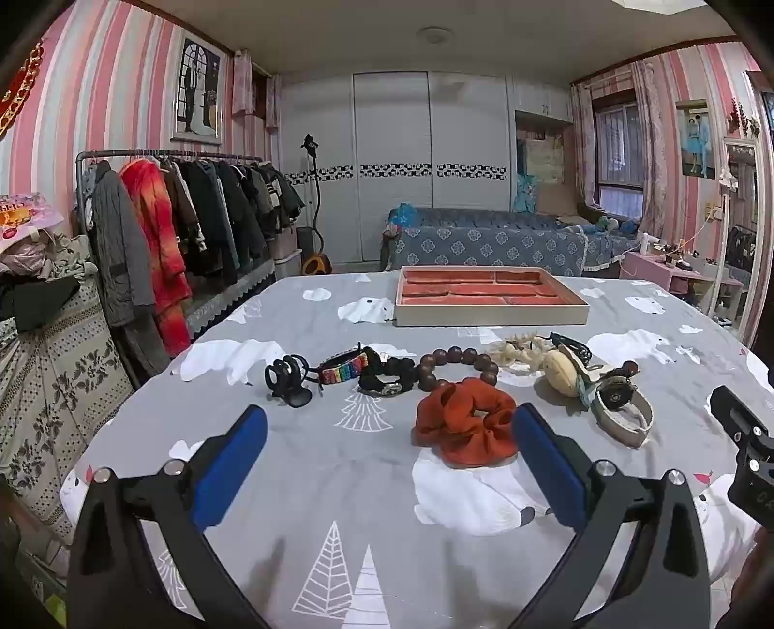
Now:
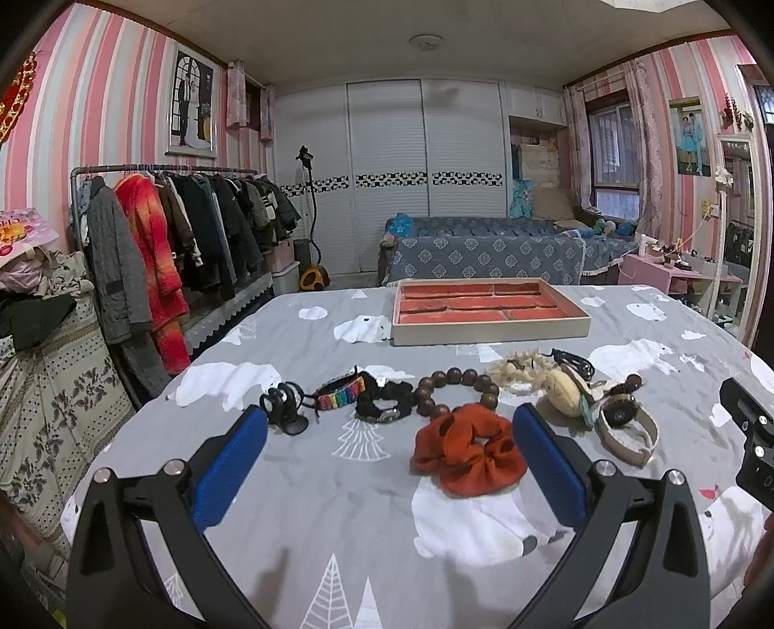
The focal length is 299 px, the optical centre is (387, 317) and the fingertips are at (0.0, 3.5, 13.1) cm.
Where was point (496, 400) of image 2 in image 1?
[495, 378]
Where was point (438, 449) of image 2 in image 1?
[439, 419]
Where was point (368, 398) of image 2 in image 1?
[371, 373]
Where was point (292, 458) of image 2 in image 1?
[296, 429]
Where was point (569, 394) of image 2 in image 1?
[566, 373]
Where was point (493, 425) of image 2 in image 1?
[492, 398]
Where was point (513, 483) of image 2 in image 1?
[511, 455]
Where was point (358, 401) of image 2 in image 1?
[361, 376]
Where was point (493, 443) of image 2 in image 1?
[492, 415]
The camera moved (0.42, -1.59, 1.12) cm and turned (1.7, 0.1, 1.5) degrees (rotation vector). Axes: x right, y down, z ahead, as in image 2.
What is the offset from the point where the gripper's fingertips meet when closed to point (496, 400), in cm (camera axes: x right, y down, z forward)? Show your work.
In image 1: (495, 378)
Lens distortion: too large to triangulate
Estimated depth ≈ 29.6 cm
Right of the camera ≈ 11.6 cm
Down from the camera ≈ 8.9 cm
Offset = (right, down, depth) - fingertips = (11.6, 8.9, 29.6) - (0.0, 3.5, 13.1) = (11.6, 5.4, 16.5) cm
Between the fingers? no
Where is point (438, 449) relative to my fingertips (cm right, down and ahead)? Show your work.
In image 1: (439, 419)
Lens distortion: too large to triangulate
Estimated depth ≈ 21.7 cm
Right of the camera ≈ 4.0 cm
Down from the camera ≈ 10.4 cm
Offset = (right, down, depth) - fingertips = (4.0, 10.4, 21.7) - (0.0, 3.5, 13.1) = (4.0, 6.9, 8.6) cm
Between the fingers? no
